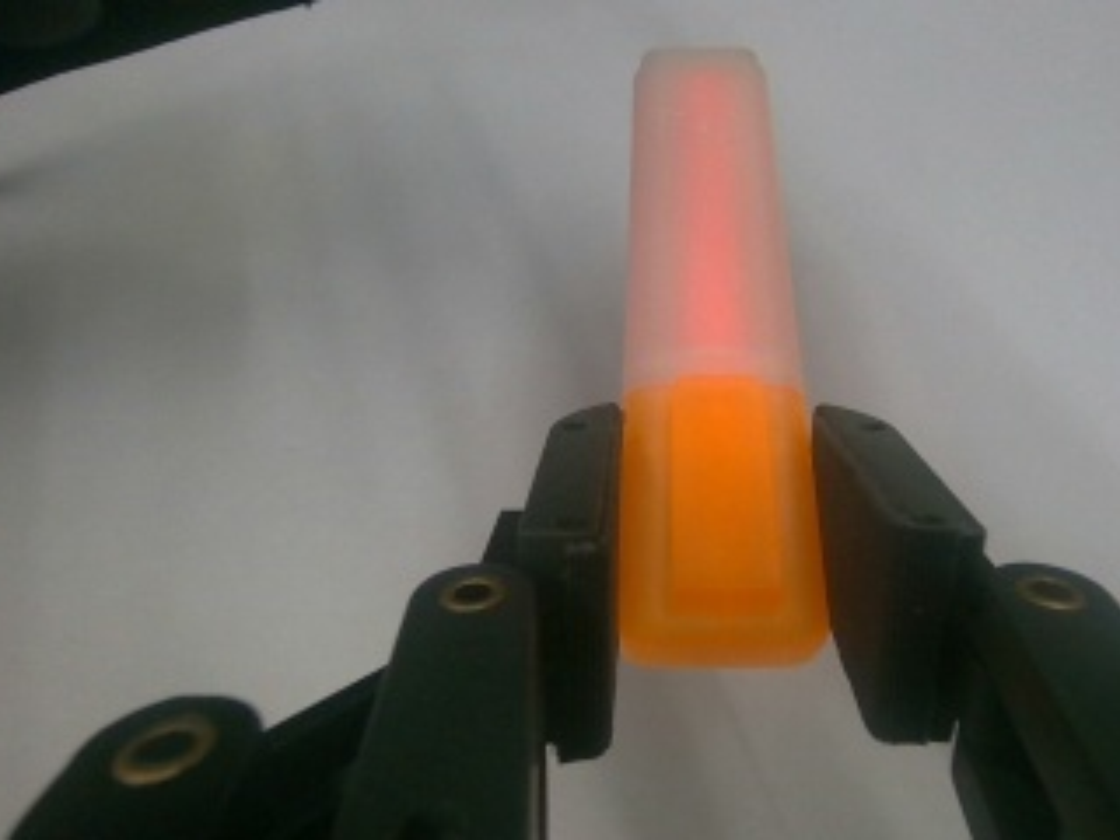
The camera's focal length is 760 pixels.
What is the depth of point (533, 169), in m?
0.231
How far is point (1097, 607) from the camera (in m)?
0.065
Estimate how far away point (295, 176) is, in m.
0.241
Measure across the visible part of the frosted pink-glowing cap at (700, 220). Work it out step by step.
Physical size: about 2.2 cm
Endpoints: (631, 220), (782, 220)
Size in the image = 782 - 631 = 151 px
